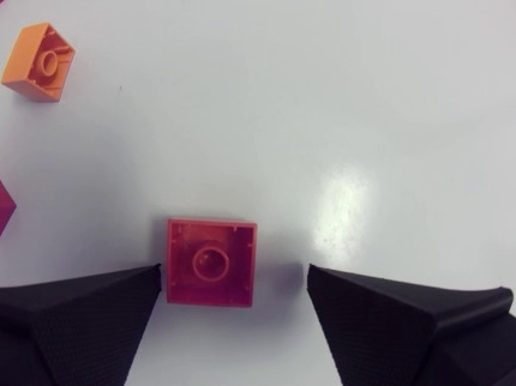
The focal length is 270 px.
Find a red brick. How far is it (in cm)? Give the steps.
Position in the image: (210, 263)
Endpoints: (165, 260), (254, 265)
Apparent span = sqrt((254 - 165)^2 + (265 - 260)^2) = 89 px
Actual span: about 3.5 cm
Distance = focal length * actual span / apparent span = 270 * 3.5 / 89 = 10.6 cm
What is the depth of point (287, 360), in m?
0.121
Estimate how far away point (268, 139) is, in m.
0.120
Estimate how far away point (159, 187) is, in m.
0.117
